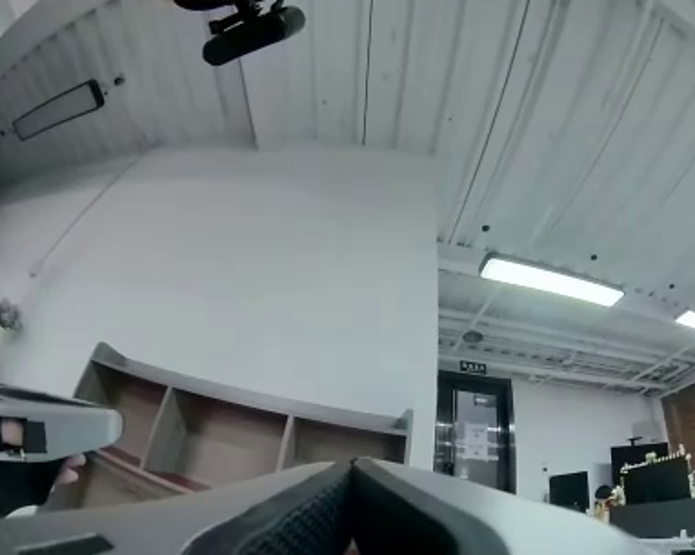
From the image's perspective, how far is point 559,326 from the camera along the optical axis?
2.581 meters

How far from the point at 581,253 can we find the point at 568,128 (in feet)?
3.669

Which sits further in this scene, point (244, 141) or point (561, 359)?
point (561, 359)

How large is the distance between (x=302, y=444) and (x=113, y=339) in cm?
74.6

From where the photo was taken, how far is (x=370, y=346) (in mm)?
775

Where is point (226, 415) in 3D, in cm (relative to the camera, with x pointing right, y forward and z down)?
(-32.7, 63.6, 35.9)

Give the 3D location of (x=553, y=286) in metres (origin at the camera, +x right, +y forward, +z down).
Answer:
(1.438, 1.648, 0.021)

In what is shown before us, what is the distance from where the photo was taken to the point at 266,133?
1521 millimetres

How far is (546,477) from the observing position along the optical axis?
238.7 cm

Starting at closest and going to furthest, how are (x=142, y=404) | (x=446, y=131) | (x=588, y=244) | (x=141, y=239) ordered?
(x=142, y=404)
(x=141, y=239)
(x=446, y=131)
(x=588, y=244)

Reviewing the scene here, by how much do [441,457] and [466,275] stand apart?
2.155m

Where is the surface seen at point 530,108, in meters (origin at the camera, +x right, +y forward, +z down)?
(1.024, 1.309, -1.009)

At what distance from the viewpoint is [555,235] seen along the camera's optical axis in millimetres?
1864

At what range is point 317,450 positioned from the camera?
58.5 cm

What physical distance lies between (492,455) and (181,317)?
11.757 ft

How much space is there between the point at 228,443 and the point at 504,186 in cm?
207.0

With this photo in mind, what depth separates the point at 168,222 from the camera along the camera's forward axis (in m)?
1.148

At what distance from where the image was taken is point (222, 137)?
1.773m

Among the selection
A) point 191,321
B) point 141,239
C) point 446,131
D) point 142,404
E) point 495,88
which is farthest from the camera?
point 446,131

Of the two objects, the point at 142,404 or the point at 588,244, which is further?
the point at 588,244

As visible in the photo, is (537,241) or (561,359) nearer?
(537,241)

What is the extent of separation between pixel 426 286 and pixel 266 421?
0.665 meters

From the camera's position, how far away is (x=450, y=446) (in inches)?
108.69
